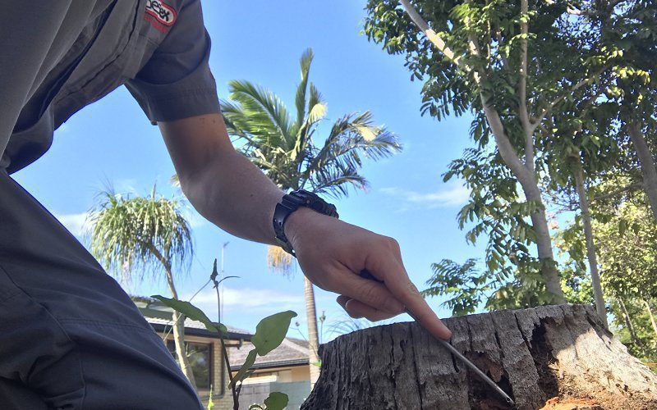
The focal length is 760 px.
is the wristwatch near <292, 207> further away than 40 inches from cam No.
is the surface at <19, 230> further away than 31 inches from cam No.
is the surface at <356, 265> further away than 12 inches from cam Yes.
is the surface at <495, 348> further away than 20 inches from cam Yes.
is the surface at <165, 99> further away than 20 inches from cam Yes.
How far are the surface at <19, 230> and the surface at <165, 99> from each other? 30.8 centimeters.
